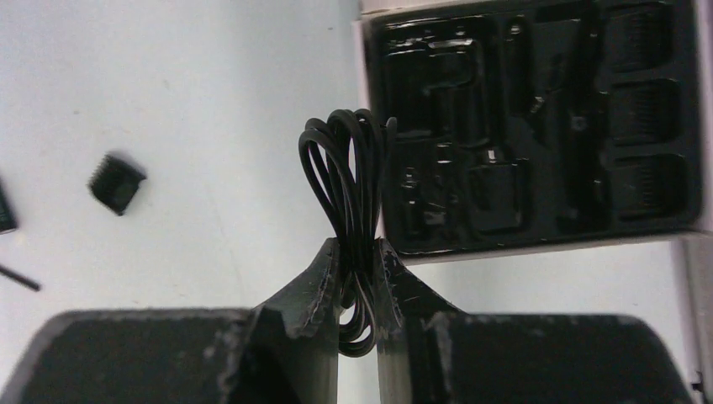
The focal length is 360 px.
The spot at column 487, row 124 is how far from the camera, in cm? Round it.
30 cm.
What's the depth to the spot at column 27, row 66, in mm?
381 mm.
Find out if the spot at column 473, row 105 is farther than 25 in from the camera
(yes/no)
No.
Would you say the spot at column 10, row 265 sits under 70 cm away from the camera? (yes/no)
Yes.
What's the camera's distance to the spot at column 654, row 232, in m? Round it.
0.29 m.
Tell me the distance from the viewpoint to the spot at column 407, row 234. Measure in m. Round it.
0.31 m.
